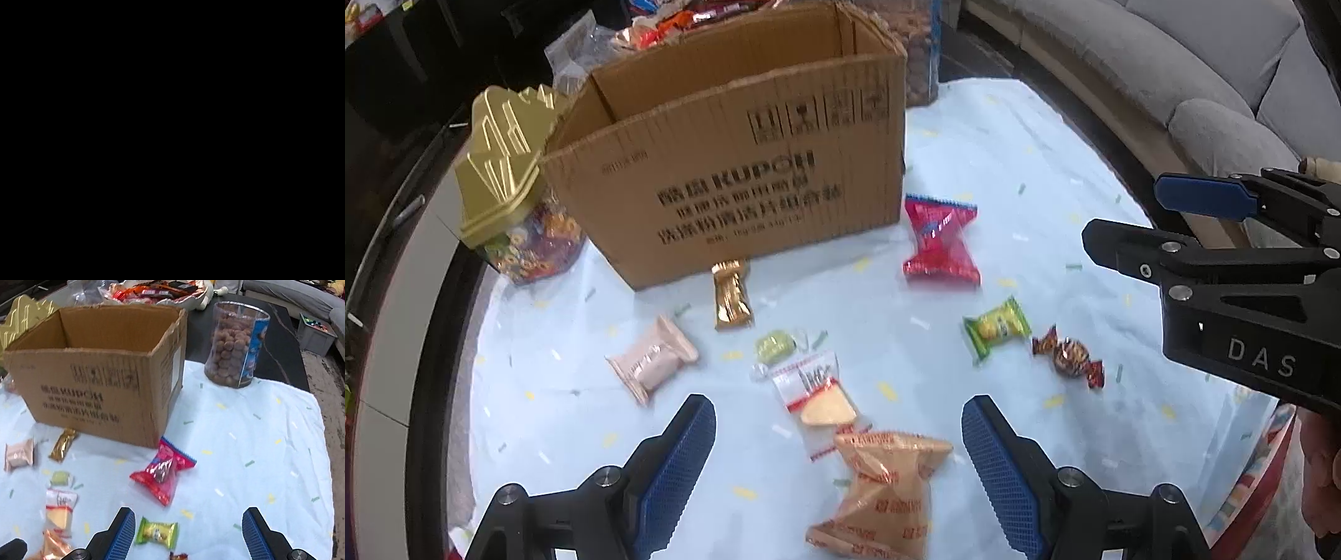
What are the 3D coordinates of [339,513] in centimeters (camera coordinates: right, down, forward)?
(62.3, 32.8, 59.8)

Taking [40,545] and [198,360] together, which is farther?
[198,360]

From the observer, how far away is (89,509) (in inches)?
9.74

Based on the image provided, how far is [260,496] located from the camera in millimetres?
256

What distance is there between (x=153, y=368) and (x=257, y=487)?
0.639 feet

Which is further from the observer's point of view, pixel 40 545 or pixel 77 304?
pixel 77 304

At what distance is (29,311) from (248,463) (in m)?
0.514

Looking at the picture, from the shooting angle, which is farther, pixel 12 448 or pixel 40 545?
pixel 12 448

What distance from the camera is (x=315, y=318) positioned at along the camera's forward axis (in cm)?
141.6

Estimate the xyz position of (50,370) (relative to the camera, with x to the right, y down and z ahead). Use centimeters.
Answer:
(-14.7, -6.4, 23.8)

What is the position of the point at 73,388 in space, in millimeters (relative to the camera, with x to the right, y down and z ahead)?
(-121, -41, 253)

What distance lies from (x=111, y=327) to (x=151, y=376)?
18.8cm

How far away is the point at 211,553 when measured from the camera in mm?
210

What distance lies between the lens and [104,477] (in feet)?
0.911

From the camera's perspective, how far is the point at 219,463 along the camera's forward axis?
29.1 centimetres

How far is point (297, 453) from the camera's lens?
30.0 centimetres

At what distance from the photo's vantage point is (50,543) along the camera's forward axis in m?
0.189

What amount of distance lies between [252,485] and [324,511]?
11.4 centimetres

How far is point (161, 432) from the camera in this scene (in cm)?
29.6

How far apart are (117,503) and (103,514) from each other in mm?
23

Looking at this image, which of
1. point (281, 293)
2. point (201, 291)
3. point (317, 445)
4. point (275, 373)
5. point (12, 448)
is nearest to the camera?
point (12, 448)

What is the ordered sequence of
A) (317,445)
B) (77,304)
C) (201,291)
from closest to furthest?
1. (317,445)
2. (201,291)
3. (77,304)

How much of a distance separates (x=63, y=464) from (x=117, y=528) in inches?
9.52
